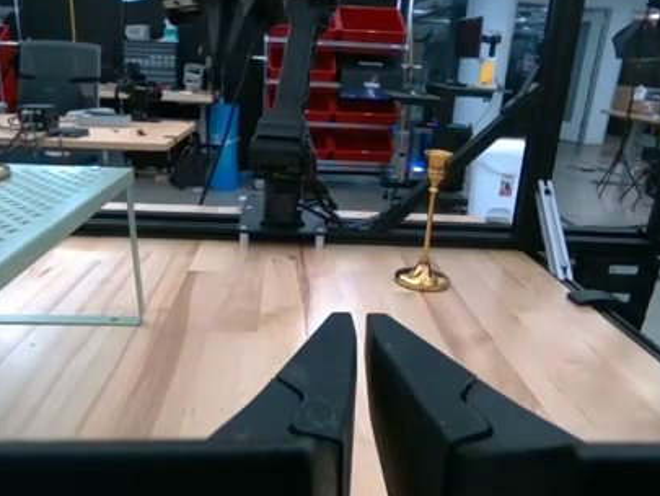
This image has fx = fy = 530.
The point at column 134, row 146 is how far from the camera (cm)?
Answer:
199.0
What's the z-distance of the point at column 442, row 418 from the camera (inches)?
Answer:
2.5
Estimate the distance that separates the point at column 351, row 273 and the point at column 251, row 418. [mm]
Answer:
605
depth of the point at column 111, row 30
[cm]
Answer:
314.4
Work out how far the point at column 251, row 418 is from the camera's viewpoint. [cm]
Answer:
6.4
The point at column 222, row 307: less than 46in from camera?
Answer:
yes
